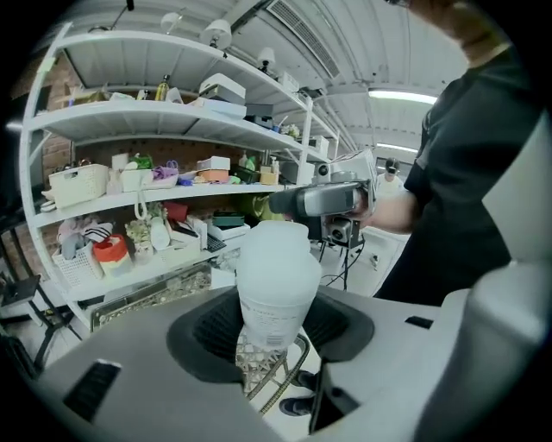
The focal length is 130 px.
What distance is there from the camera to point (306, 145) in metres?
1.230

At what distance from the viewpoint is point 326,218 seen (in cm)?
20.4

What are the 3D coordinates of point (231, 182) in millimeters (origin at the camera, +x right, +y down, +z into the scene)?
(-289, -268, 866)

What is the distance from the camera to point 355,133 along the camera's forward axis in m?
2.993

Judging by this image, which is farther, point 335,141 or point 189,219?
point 335,141

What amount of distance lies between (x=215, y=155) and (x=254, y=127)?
0.666m

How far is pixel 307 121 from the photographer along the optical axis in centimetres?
112.1

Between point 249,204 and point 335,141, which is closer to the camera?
point 249,204

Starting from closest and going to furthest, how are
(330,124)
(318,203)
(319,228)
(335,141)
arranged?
(318,203), (319,228), (335,141), (330,124)

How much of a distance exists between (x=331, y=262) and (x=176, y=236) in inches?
76.56

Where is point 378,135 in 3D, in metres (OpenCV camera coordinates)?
(3.004, -2.435, 2.730)

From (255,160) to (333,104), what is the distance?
2.414 metres

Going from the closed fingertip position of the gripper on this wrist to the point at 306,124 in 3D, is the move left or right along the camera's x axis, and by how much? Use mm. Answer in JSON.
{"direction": "right", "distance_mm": 333}

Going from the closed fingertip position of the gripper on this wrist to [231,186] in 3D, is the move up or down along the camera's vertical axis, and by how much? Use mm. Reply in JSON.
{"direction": "up", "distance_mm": 268}

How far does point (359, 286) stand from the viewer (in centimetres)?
136.5

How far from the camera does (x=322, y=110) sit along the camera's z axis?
194.9 cm

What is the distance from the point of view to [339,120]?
2.228 meters

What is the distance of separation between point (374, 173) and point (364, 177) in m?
0.041

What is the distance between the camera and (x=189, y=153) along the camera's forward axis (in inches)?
39.78

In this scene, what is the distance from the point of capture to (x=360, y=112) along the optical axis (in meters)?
2.140

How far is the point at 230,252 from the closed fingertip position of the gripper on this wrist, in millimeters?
886

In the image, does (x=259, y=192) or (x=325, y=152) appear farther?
(x=325, y=152)

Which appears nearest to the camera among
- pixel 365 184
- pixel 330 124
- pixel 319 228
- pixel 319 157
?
pixel 365 184

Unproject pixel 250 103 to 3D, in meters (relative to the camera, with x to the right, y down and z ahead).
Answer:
(-0.222, -1.163, 1.017)

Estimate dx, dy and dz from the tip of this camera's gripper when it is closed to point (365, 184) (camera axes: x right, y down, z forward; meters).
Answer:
(0.118, -0.104, 0.043)

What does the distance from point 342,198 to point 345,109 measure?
362.2cm

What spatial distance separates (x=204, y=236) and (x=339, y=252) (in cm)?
212.5
